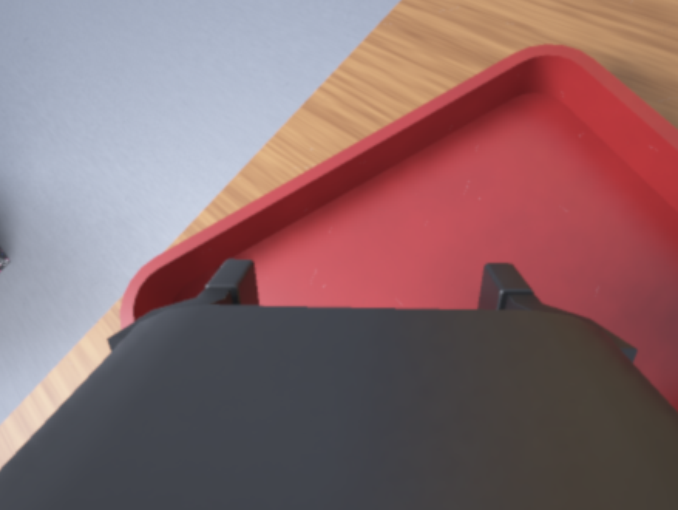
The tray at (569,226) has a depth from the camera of 18.6 centimeters.
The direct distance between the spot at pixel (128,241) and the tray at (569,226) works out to 112.0 centimeters.
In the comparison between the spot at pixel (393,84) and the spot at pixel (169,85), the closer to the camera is the spot at pixel (393,84).
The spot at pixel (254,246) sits 23.0 centimeters from the camera.
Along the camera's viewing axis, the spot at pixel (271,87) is 112.4 centimeters out.
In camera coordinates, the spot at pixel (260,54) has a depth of 118.2 centimeters.
